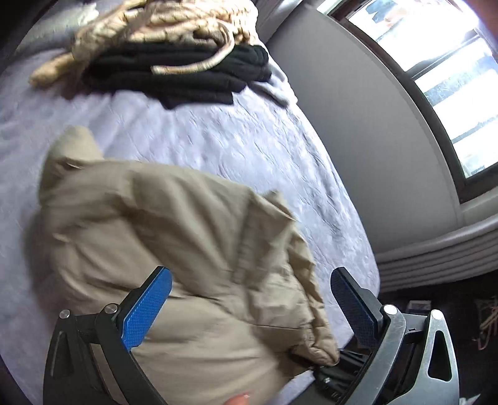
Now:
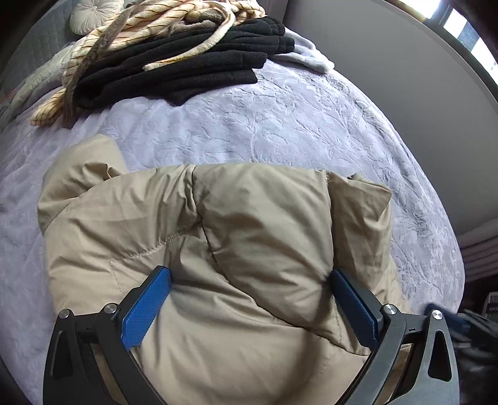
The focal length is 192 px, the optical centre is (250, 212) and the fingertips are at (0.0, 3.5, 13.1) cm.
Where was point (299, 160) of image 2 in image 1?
[251, 172]
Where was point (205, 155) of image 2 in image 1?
[187, 158]
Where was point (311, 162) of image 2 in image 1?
[259, 175]
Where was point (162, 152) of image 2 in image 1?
[156, 148]
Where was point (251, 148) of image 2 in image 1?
[219, 159]
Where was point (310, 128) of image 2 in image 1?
[263, 151]
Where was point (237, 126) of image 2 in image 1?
[212, 140]
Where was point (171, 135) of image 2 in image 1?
[163, 135]
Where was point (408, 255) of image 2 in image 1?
[322, 250]
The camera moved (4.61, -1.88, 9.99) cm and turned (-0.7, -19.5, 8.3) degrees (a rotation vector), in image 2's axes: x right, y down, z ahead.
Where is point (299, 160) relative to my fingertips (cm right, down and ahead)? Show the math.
Match in image 1: (251, 172)
Lens distortion: too large to triangulate
Estimated depth ≈ 23.9 cm
Right of the camera ≈ 6.5 cm
Down from the camera ≈ -6.8 cm
From the fingertips = (right, down, depth) - fingertips = (6.5, -6.8, 23.9) - (0.0, 3.5, 13.1) = (6.5, -10.3, 10.8) cm
Would closing now pinch that exact spot? no
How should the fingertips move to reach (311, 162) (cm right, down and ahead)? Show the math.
Match in image 1: (259, 175)
Lens distortion: too large to triangulate
Estimated depth ≈ 24.1 cm
Right of the camera ≈ 8.2 cm
Down from the camera ≈ -6.6 cm
From the fingertips = (right, down, depth) - fingertips = (8.2, -6.6, 24.1) - (0.0, 3.5, 13.1) = (8.2, -10.1, 11.0) cm
Would closing now pinch that exact spot? no
